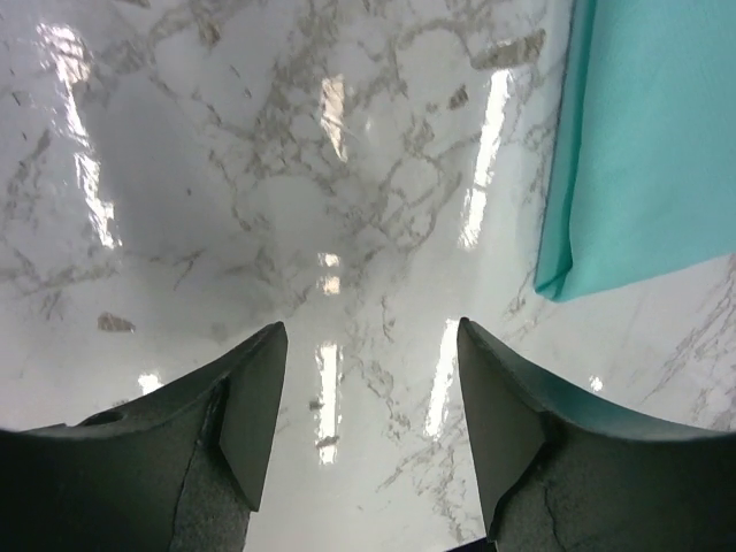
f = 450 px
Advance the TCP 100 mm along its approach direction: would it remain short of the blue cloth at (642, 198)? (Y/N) N.
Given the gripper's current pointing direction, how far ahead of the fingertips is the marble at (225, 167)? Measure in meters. Approx. 0.024 m.
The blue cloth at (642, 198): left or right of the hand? Right.
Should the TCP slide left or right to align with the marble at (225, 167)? Left.
